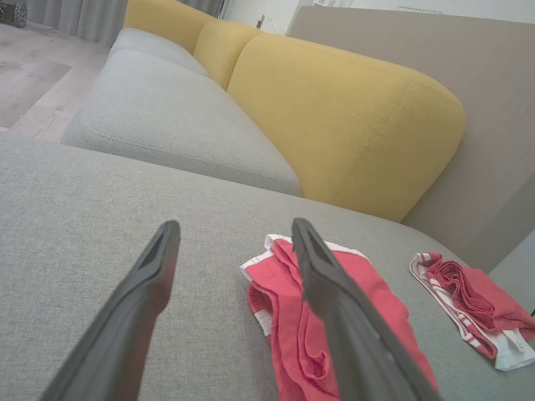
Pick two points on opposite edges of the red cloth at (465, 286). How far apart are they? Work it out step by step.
Real span ≈ 15.2 cm
Endpoints: (428, 253), (513, 329)
Apparent span = √((513 − 428)² + (329 − 253)²) = 114 px
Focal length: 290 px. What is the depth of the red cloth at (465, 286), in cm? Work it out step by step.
Distance from the camera = focal length × real span / apparent span = 290 × 15.2 / 114 = 38.7 cm
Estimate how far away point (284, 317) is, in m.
0.197
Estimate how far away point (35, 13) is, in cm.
280.1
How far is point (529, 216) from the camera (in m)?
0.708
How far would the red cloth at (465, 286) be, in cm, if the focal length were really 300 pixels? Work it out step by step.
Distance from the camera = focal length × real span / apparent span = 300 × 15.2 / 114 = 40.0 cm
